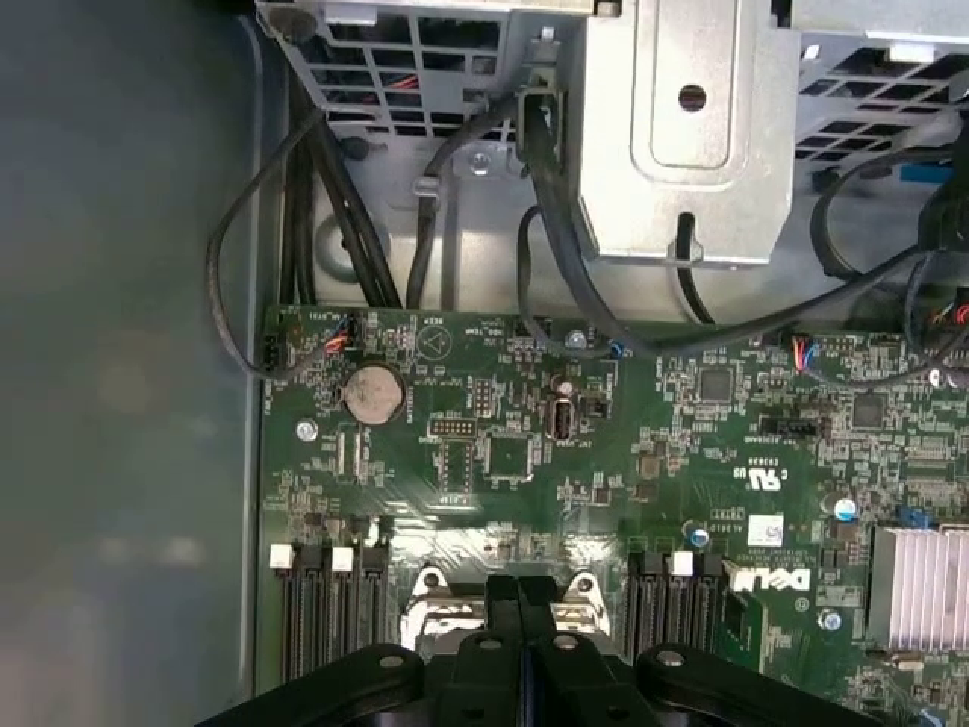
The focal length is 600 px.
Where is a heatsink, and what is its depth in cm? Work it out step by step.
Pixel: (922, 582)
Edges: (917, 529), (917, 650)
Size in the image = 650 - 529 = 121 px
Real size ≈ 4.6 cm
Distance from the camera = focal length × real size / size in the image = 600 × 4.6 / 121 = 22.8 cm
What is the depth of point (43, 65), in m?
0.104
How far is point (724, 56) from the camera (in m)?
0.132
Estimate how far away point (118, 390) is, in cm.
12.9
